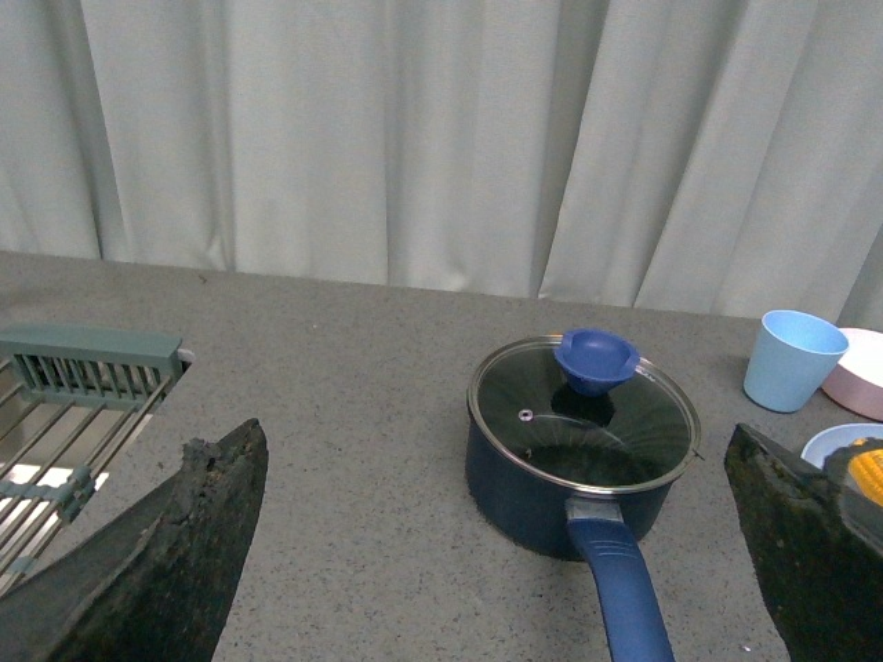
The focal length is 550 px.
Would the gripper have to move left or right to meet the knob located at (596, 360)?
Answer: Right, I think.
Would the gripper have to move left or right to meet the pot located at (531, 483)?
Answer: Right, I think.
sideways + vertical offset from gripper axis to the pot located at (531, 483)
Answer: It's 49 millimetres right and 191 millimetres down.
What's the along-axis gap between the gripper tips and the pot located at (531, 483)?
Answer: Around 182 millimetres to go.
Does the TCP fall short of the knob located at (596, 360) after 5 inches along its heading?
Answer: yes
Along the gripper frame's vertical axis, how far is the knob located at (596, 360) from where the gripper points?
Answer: It's 140 millimetres down in the gripper's frame.
